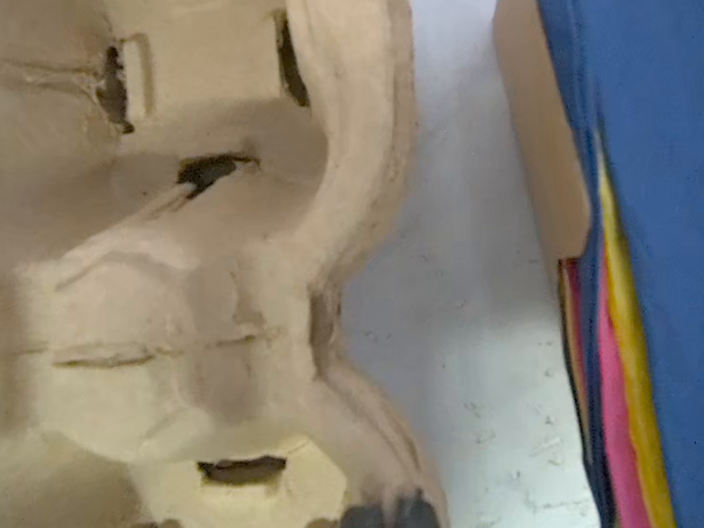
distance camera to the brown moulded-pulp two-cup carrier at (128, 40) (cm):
13.1
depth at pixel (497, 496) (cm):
16.1
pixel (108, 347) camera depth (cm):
9.8
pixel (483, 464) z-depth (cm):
16.2
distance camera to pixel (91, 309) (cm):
9.8
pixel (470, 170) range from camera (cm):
16.2
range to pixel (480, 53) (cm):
16.1
